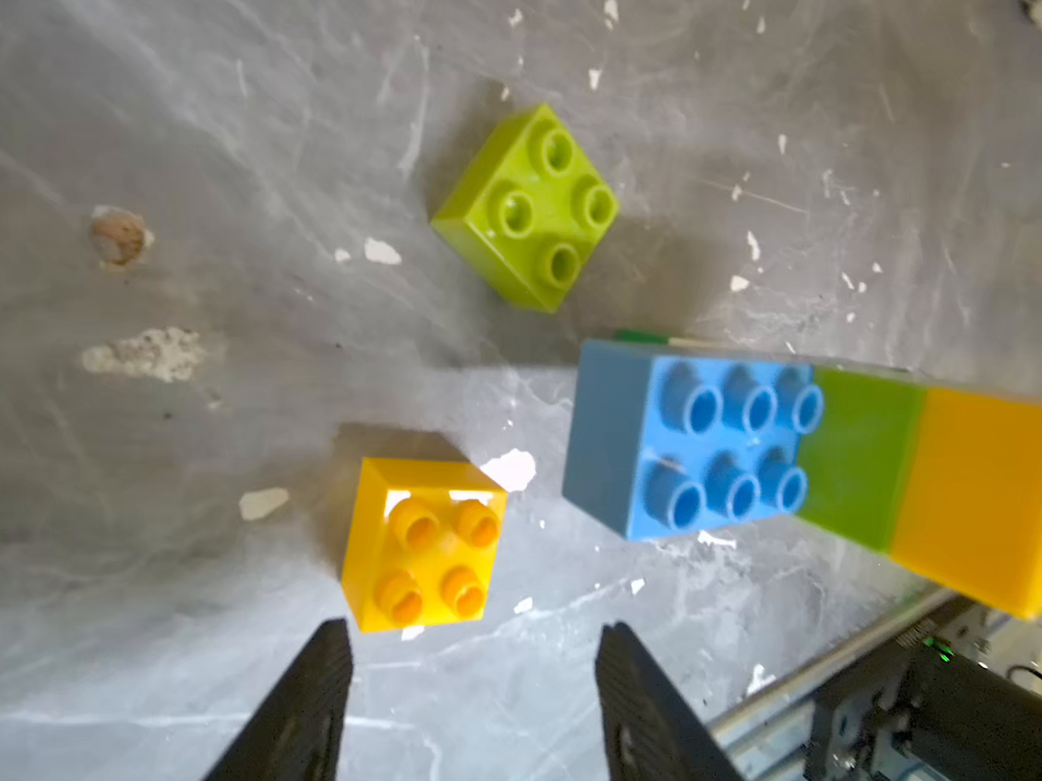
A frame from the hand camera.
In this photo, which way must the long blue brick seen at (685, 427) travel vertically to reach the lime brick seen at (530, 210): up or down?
Up.

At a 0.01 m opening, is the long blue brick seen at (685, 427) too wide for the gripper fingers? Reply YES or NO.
YES.

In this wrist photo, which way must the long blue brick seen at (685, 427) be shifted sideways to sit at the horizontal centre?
Left.

